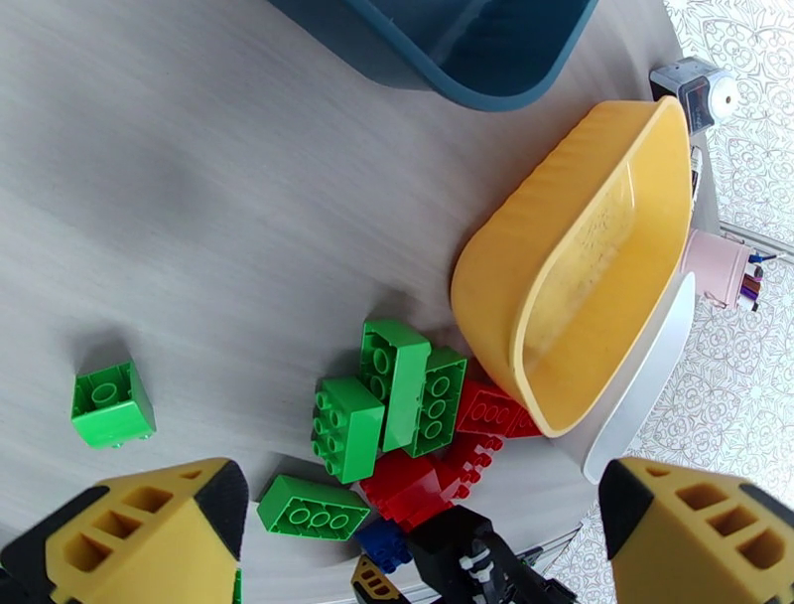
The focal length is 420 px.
Q1. What's the along-axis gap between the gripper tips and the blue brick @ 385,541? (Unit: cm) Format: JSON
A1. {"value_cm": 9}

Q2. What's the along-axis gap between the gripper tips and the flat green brick @ 313,507? (Unit: cm) Format: JSON
A2. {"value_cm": 7}

Q3. What's the along-axis gap between the gripper tips and the red bricks? (Unit: cm) Format: JSON
A3. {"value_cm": 11}

Q4. The red bricks — left of the gripper or not? Format: JSON
A4. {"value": false}

Q5. Would you need to slide right to line up with the flat green brick @ 313,507? Format: JSON
A5. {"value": false}

Q6. Gripper-to-blue brick @ 385,541 alignment offset, please. (Unit: cm) Format: JSON Positive means left and up.
A6. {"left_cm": 2, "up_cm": -20}

